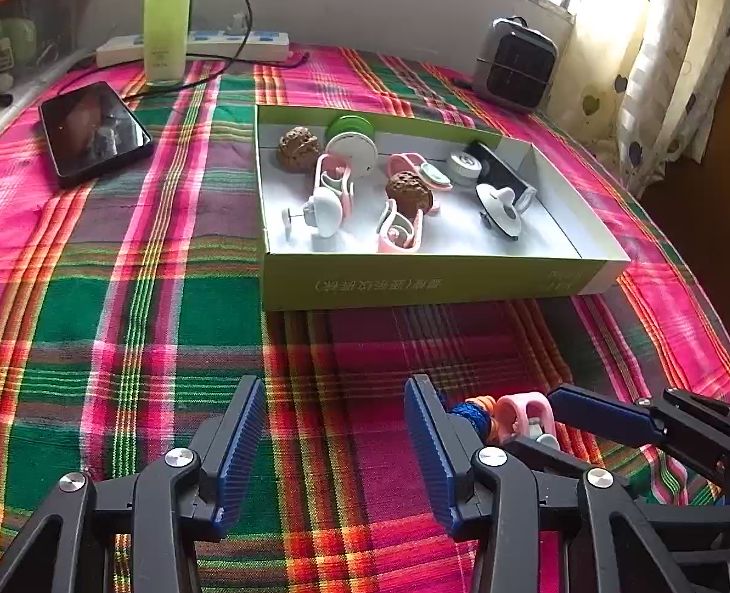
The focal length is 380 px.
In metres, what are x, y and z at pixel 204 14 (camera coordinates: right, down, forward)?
(-0.252, -0.463, 0.443)

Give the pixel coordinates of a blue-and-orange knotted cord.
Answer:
(474, 415)

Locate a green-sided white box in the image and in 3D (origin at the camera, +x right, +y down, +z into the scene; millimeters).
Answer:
[432,277], at (31, -9, 169)

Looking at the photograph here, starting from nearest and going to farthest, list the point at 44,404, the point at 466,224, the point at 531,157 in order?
the point at 44,404, the point at 466,224, the point at 531,157

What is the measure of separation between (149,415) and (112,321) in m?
0.050

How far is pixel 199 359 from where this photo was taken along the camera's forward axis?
141mm

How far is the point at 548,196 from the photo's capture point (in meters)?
0.288

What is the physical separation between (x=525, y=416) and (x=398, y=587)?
0.083m

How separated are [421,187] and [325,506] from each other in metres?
0.176

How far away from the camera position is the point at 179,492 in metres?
0.065

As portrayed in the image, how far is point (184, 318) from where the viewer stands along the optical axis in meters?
0.151

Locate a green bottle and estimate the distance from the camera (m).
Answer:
(166, 16), 0.243 m

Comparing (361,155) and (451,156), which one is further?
(451,156)

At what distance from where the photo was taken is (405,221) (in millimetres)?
205

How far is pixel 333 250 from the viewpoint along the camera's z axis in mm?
196

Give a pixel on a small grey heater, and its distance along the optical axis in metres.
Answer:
[516,65], 0.425 metres

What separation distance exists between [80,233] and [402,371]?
0.186 m

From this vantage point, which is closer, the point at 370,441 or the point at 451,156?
the point at 370,441

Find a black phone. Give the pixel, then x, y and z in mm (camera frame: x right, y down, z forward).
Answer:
(92, 132), at (-201, -124, 206)

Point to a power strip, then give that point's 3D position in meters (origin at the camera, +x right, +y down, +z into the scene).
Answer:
[213, 42], at (-0.177, -0.308, 0.350)

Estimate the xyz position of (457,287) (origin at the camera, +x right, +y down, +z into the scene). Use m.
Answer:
(0.046, -0.004, 0.182)

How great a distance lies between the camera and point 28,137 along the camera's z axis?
0.204 m

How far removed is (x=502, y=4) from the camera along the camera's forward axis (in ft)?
1.754
